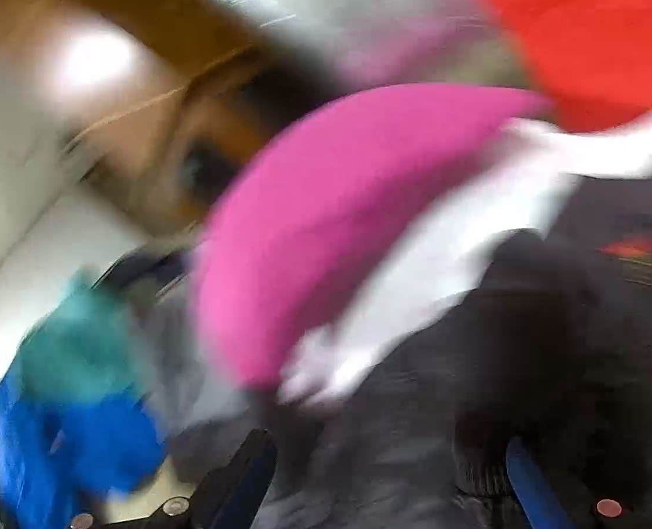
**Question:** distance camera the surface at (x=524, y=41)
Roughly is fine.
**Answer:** ~37 centimetres

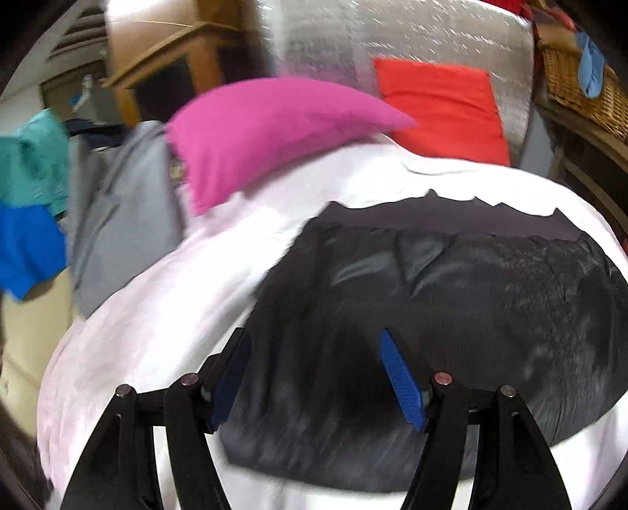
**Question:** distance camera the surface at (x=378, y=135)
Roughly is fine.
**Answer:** ~44 centimetres

